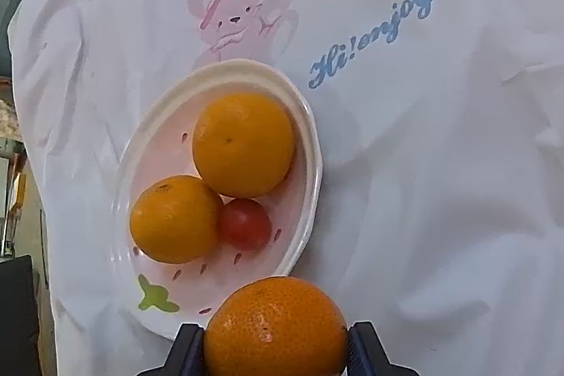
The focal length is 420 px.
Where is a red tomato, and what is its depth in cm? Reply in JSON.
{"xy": [242, 222], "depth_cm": 25.4}
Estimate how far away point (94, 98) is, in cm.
43.5
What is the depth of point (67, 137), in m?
0.448
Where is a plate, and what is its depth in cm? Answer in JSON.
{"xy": [166, 296], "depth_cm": 29.7}
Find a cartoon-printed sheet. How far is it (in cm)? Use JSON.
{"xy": [549, 12], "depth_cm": 15.8}
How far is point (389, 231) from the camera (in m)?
0.201
